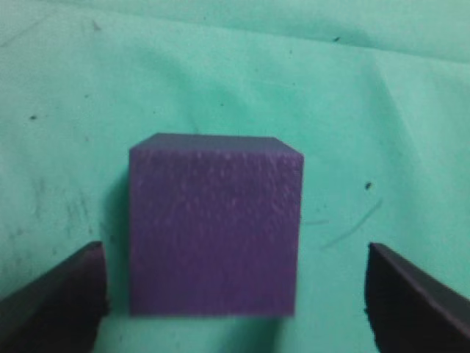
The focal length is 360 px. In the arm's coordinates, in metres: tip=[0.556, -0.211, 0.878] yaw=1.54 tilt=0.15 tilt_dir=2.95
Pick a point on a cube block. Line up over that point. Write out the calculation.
Cube block: pixel (215, 234)
Where the gripper would land: (233, 238)
Offset right in the image ≈ -0.006 m
Offset up in the image ≈ 0.003 m
Image right, in the arm's axes = (cos(yaw), sin(yaw)) = (cos(1.54), sin(1.54)) = (0.031, 1.000)
Image up, in the arm's axes = (-sin(yaw), cos(yaw)) = (-1.000, 0.031)
Move = offset right · image right + offset up · image up = -0.006 · (0.031, 1.000) + 0.003 · (-1.000, 0.031) = (-0.003, -0.006) m
Target = tip + move = (0.556, -0.211) + (-0.003, -0.006) = (0.553, -0.217) m
Length of the move = √((-0.003)² + (-0.006)²) = 0.007 m
Lined up before moving (within 0.02 m)? 0.007 < 0.02, so yes
